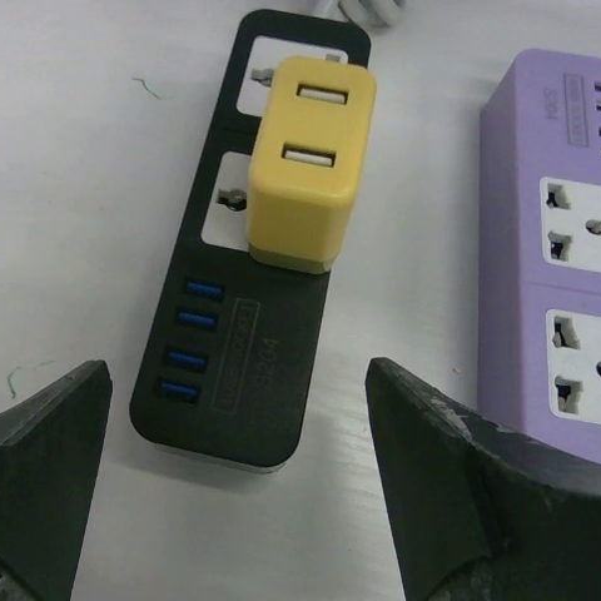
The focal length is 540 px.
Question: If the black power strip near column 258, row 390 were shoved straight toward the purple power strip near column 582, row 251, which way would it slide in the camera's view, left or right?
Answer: right

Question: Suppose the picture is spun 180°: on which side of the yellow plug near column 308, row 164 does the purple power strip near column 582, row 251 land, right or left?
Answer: left

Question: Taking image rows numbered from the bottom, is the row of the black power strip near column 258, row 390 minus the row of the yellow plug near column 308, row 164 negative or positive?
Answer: negative

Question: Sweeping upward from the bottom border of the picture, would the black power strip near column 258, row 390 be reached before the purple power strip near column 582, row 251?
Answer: yes

